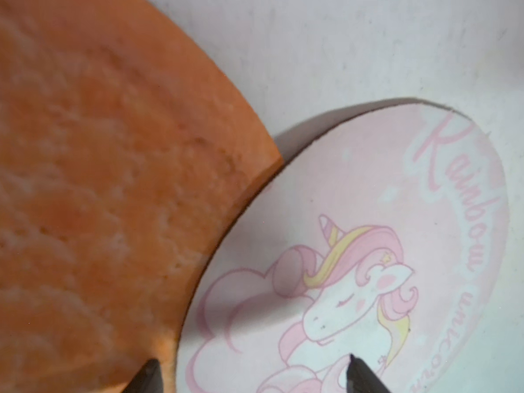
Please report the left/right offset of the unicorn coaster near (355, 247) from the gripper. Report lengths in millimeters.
42 to the right
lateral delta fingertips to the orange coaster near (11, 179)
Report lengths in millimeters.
54 to the left
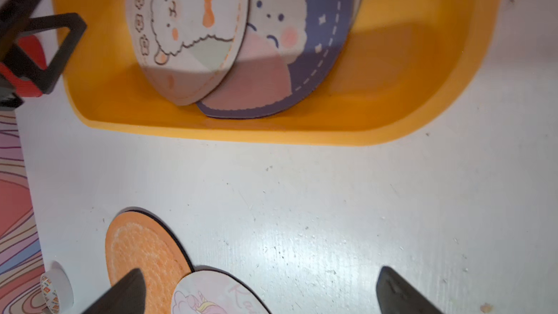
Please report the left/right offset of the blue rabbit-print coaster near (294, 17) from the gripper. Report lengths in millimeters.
22 to the right
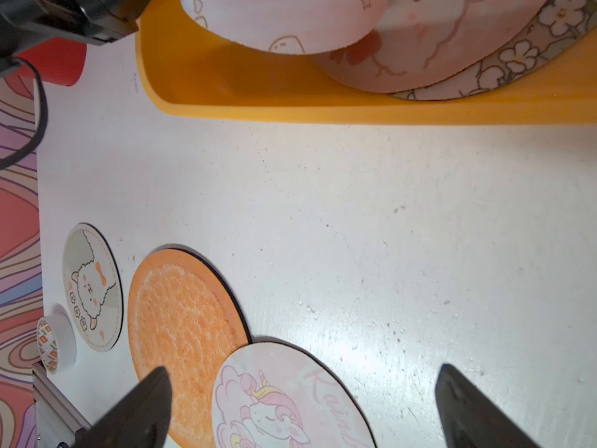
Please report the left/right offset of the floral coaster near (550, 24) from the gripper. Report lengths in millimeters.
125 to the right
